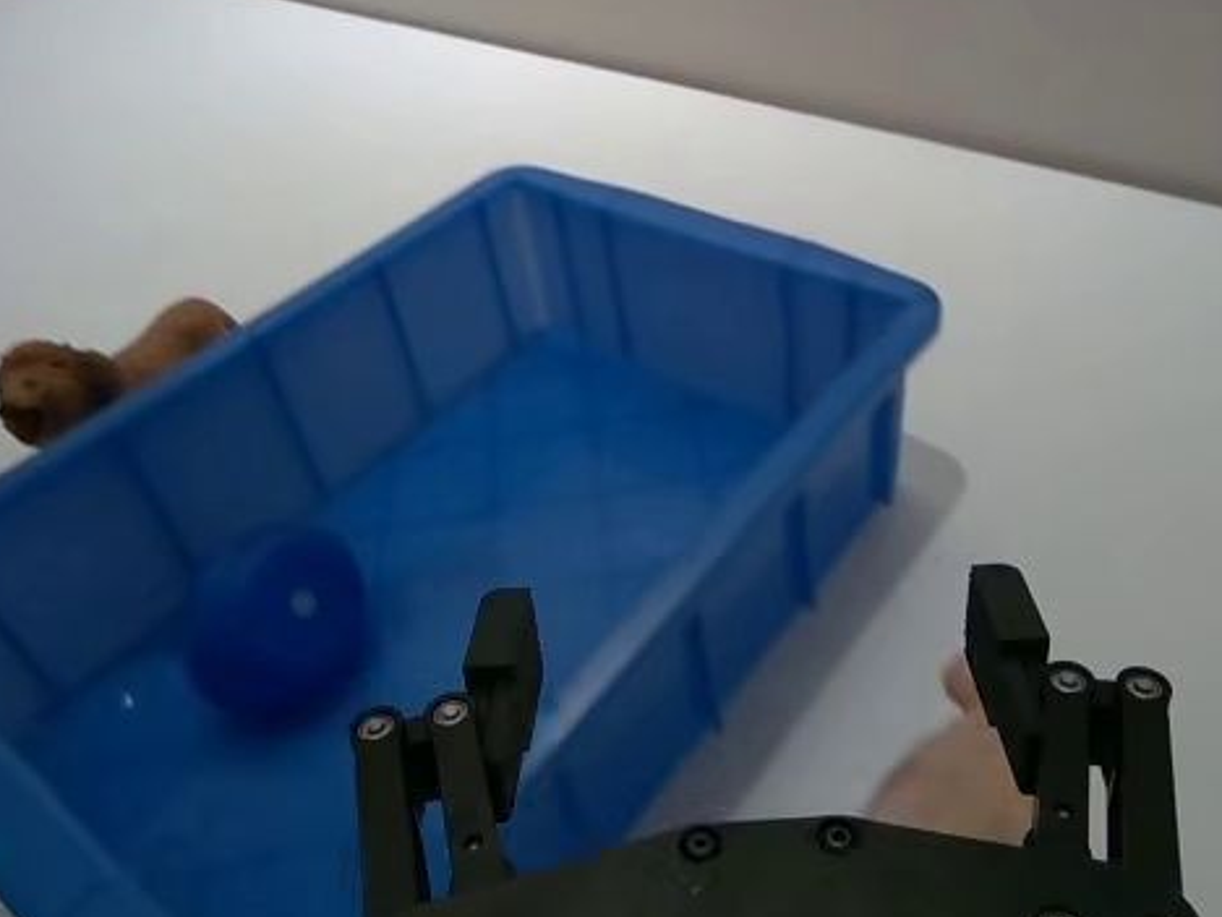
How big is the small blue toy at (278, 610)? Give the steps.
Real size ≈ 5.1 cm
Edge pixels: (278, 531), (278, 717)
Apparent size = 717 - 531 = 186 px
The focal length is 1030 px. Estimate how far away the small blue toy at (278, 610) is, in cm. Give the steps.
Distance from the camera = focal length * real size / apparent size = 1030 * 5.1 / 186 = 28.2 cm
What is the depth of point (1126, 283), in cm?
41.7
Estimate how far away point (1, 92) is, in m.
0.670
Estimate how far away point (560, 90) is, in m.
0.600
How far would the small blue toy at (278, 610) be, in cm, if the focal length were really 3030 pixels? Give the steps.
Distance from the camera = focal length * real size / apparent size = 3030 * 5.1 / 186 = 83.1 cm
